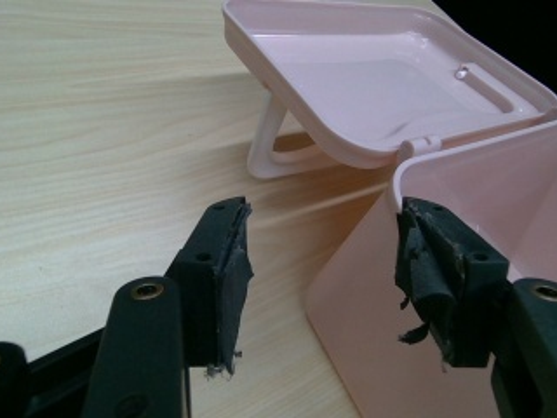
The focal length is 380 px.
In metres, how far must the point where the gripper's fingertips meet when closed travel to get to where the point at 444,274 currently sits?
0.040

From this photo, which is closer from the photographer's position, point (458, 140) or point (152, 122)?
point (458, 140)

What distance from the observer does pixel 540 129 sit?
0.224 meters

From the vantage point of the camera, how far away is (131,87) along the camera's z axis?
0.319 meters

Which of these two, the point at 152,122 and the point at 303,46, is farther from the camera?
the point at 152,122

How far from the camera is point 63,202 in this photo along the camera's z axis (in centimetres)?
24.5

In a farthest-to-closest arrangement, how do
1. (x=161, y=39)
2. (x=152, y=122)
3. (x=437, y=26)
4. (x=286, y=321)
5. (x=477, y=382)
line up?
1. (x=161, y=39)
2. (x=437, y=26)
3. (x=152, y=122)
4. (x=286, y=321)
5. (x=477, y=382)

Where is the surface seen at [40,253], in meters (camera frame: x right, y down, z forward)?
(-0.138, 0.026, 0.224)

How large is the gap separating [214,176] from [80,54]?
0.163m

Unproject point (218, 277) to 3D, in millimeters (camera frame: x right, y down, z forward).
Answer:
(-12, 13, 74)

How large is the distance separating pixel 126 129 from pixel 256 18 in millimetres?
128

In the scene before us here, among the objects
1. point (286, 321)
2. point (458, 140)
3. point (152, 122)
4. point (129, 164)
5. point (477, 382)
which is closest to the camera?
point (477, 382)

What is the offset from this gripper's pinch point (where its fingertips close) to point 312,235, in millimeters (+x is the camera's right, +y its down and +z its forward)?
(12, 13, 174)

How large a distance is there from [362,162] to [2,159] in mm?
231

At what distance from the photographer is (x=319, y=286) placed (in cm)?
22.7

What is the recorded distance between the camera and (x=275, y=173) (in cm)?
28.4

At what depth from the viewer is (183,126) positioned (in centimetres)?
31.1

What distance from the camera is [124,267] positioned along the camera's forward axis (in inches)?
9.15

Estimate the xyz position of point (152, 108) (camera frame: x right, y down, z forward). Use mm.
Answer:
(-103, -82, 312)

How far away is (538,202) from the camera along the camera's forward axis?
0.967 feet

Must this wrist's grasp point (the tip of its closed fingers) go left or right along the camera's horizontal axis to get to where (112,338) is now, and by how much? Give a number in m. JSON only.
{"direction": "left", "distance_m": 0.039}

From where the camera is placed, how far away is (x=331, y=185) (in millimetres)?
323

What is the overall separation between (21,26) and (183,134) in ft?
0.551

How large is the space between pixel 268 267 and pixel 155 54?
0.231 meters

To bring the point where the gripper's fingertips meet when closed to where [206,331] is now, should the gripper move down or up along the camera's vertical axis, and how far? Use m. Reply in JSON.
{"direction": "down", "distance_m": 0.017}

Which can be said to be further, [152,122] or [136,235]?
[152,122]

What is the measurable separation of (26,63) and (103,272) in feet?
0.633
